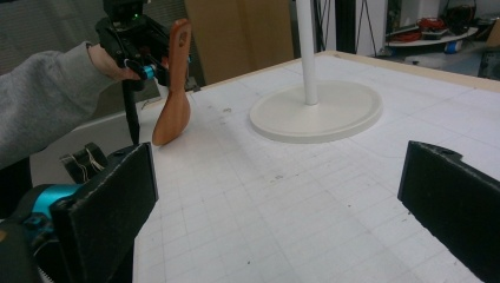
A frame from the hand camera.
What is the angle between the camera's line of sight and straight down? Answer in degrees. 61
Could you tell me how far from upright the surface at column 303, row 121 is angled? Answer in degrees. 89
